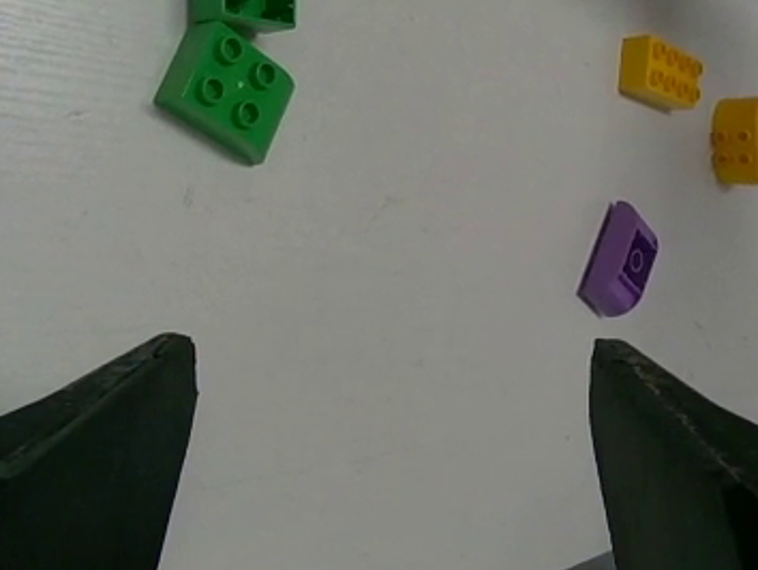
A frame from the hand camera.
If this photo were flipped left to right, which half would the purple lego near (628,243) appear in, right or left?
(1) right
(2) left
(2)

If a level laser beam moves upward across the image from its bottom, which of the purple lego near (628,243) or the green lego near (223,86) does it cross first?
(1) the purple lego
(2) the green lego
(1)

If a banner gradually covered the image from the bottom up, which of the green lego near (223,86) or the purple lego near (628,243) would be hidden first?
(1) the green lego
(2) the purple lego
(2)

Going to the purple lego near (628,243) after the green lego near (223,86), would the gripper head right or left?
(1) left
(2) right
(2)

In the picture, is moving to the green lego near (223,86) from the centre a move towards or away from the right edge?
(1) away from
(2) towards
(1)

